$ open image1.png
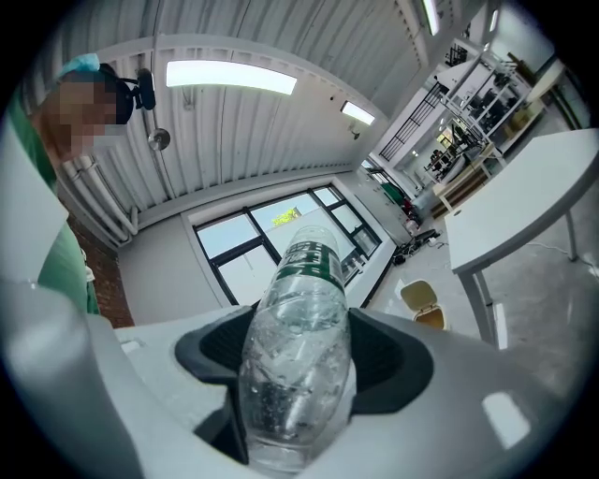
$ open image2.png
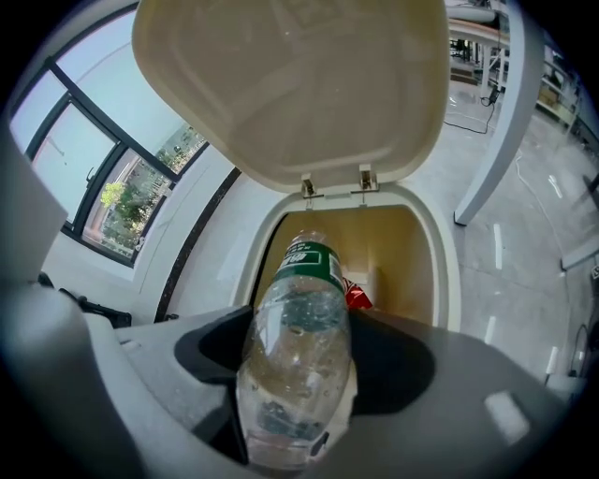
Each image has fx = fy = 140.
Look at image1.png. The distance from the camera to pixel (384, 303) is 5.7 ft.
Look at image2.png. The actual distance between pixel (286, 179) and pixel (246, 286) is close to 0.5 ft.
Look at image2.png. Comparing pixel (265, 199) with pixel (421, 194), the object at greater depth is pixel (265, 199).
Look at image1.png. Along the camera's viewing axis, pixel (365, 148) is 11.9 ft out.
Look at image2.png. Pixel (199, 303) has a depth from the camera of 2.8 ft.
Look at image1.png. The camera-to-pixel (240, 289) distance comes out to 5.9 ft.
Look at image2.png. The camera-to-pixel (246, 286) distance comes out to 0.5 ft.
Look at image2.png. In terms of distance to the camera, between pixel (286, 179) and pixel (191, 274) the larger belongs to pixel (191, 274).
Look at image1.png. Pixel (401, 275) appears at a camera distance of 6.6 ft.
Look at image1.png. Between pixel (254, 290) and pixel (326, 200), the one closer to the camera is pixel (254, 290).
